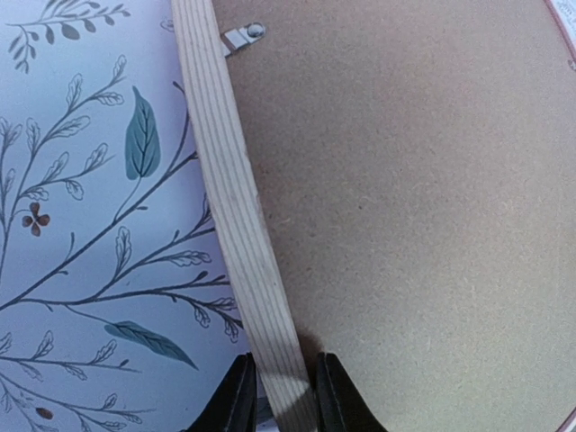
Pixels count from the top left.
Along where the gripper points, the separation between its tips and the small metal clip is 5.8 cm.
For alignment with the small metal clip, the direction of travel is left.
In the end effector frame, the vertical misalignment between the approach axis and the small metal clip is 10.1 cm up.
